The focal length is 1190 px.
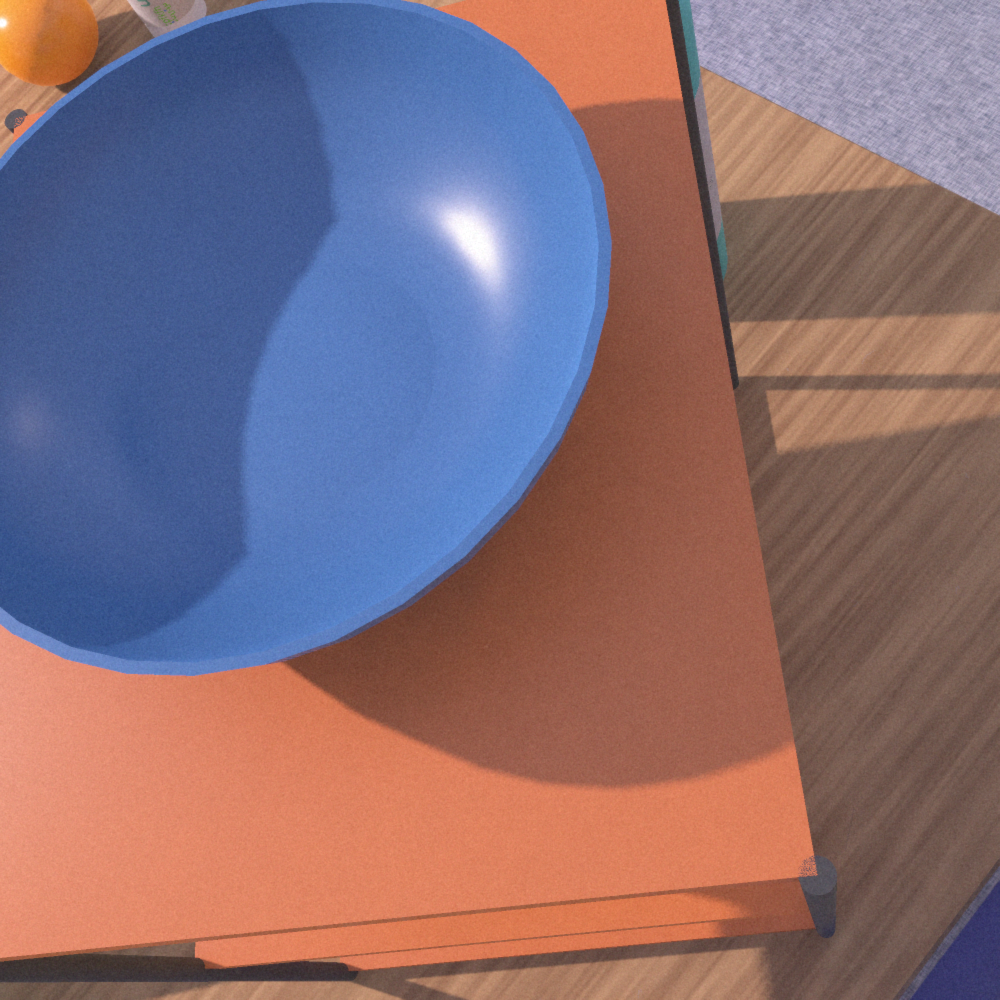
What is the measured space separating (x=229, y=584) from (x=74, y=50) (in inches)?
24.83

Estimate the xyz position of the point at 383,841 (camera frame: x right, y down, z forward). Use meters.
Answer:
(-0.028, 0.082, 0.284)

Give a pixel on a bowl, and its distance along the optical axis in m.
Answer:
(283,330), 0.342 m

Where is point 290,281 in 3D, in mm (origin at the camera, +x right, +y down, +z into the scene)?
(-61, -64, 348)

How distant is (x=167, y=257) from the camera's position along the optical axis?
0.354 m

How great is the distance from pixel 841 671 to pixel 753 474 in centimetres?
10.9

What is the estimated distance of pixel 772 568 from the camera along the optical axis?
586 mm

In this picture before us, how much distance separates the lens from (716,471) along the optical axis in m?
0.297

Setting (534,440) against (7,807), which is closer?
(534,440)

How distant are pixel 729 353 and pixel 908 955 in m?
0.286

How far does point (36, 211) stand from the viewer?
0.339 m

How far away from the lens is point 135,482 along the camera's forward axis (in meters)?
0.332

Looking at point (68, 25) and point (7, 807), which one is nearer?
point (7, 807)

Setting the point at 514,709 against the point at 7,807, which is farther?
the point at 7,807

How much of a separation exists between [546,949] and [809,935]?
0.116 m

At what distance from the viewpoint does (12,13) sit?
30.81 inches

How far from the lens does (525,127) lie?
306mm

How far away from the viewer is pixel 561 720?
28.4 centimetres
